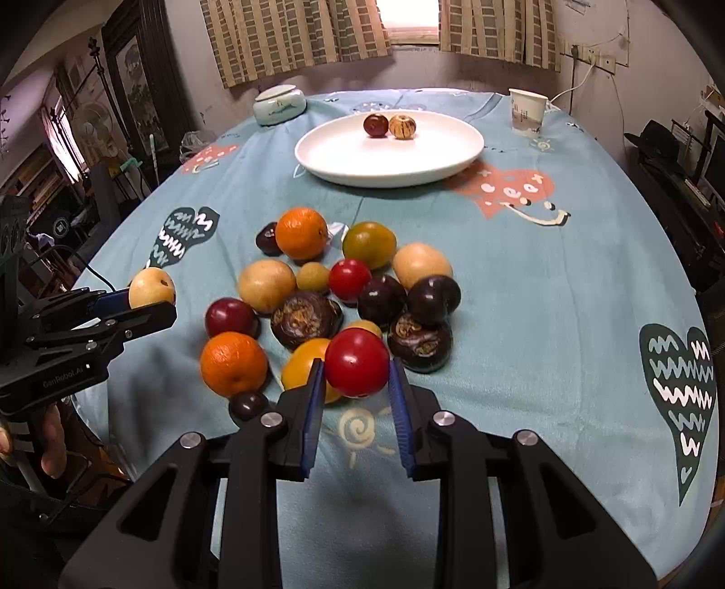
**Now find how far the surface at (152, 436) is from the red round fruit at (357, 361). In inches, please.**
7.2 inches.

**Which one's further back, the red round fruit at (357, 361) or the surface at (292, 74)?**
The surface at (292, 74).

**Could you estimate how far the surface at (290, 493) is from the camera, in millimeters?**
127 millimeters.

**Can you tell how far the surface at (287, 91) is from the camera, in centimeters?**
52.9 centimeters.

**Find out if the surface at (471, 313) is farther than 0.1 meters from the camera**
Yes.

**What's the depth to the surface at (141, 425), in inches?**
6.2 inches.

